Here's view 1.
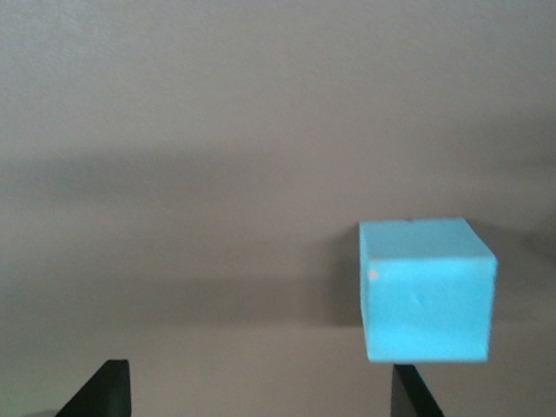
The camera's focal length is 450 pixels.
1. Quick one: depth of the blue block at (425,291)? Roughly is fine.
21 centimeters
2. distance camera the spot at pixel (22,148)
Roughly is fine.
28 centimeters
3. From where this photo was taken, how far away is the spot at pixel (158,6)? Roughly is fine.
25 centimeters
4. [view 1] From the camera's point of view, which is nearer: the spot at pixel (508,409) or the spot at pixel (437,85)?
the spot at pixel (437,85)
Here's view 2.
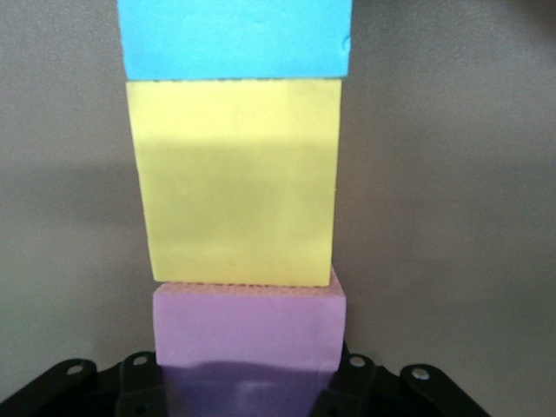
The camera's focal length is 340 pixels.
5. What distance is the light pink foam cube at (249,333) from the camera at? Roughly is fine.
10 centimeters
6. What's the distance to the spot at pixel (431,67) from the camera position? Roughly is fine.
14 centimeters
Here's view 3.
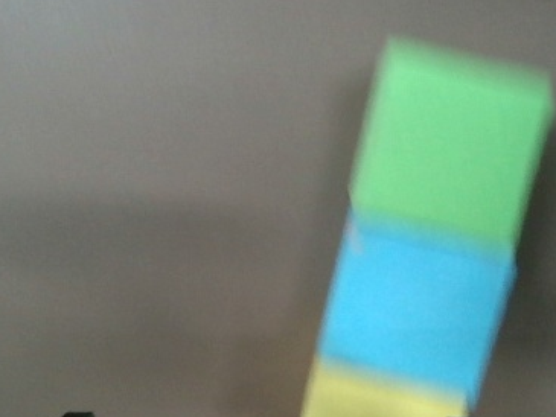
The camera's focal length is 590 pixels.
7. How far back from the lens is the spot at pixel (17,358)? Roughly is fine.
31 centimeters
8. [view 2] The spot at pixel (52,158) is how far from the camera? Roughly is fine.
16 centimeters
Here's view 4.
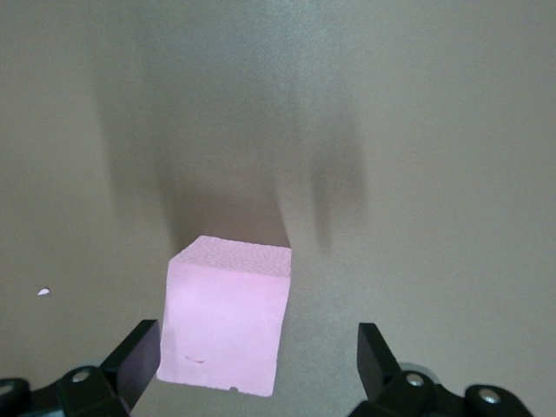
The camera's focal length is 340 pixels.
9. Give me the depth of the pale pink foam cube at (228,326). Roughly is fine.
16 centimeters
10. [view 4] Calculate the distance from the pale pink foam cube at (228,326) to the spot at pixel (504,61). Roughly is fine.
21 centimeters
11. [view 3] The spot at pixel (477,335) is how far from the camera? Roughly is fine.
21 centimeters
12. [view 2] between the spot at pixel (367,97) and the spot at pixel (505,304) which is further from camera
the spot at pixel (505,304)
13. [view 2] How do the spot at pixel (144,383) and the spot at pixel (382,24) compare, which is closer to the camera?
the spot at pixel (144,383)
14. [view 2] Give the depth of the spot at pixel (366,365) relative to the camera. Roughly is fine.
11 centimeters
